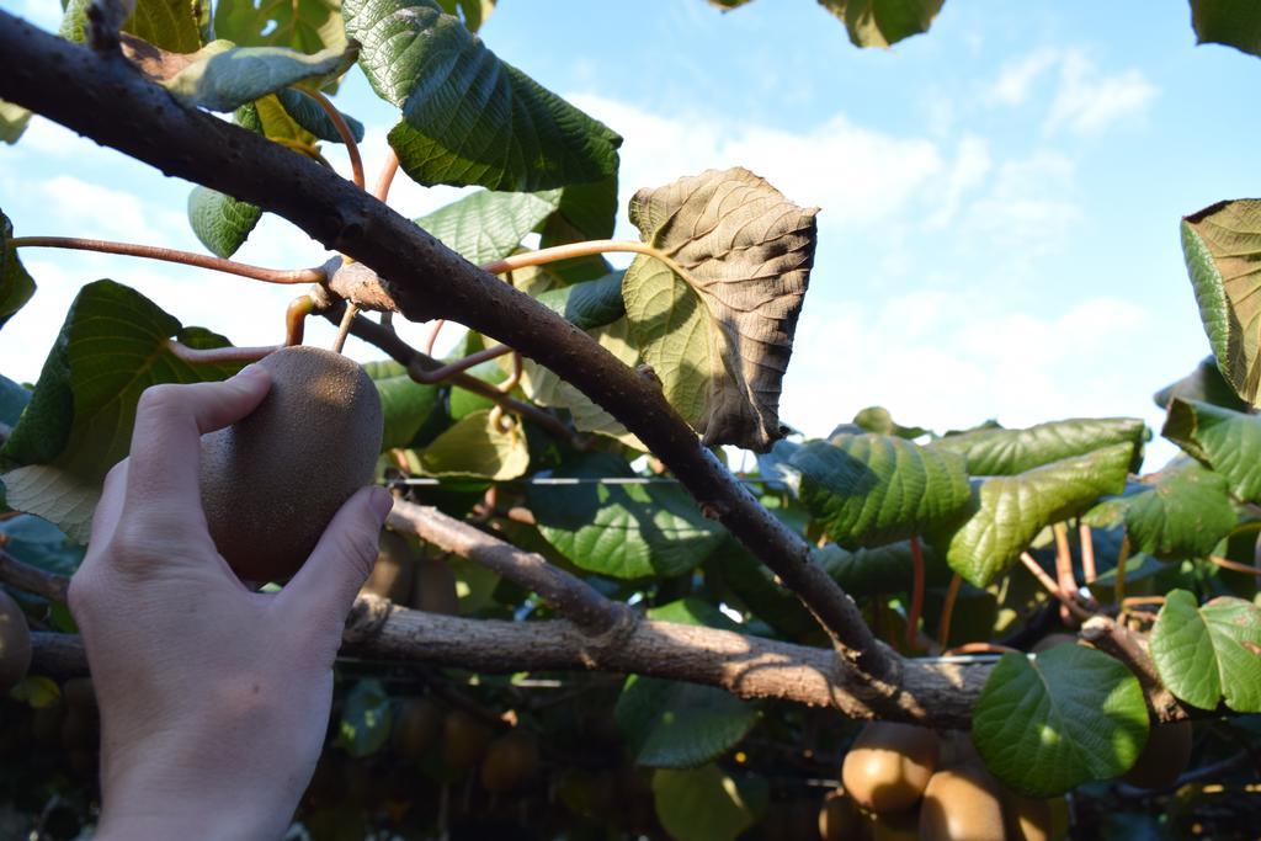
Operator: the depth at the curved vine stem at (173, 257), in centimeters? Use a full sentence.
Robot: The photo places the curved vine stem at (173, 257) at a depth of 42.6 centimetres.
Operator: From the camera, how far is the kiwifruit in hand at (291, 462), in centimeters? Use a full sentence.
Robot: Looking through the camera, the kiwifruit in hand at (291, 462) is about 40.4 centimetres away.
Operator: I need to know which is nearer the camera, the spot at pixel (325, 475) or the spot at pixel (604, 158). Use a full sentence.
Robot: Between the spot at pixel (325, 475) and the spot at pixel (604, 158), the lens is nearest to the spot at pixel (325, 475).
